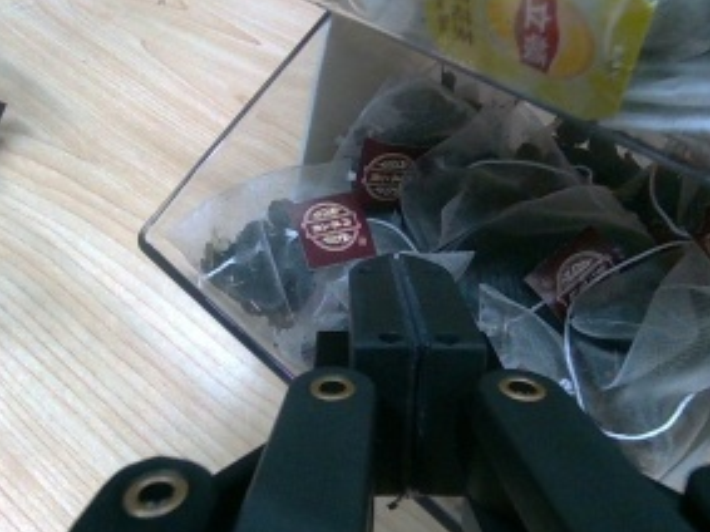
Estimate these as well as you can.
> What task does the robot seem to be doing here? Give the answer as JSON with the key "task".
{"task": "picking up a tea bag from a clear box"}
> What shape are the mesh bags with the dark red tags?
They are shaped like pyramids.
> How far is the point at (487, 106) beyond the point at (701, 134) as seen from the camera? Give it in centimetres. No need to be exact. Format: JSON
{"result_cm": 8}
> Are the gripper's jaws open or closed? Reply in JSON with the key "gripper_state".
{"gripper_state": "closed"}
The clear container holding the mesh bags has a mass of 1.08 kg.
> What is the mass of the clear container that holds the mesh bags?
The clear container has a mass of 1.08 kg.
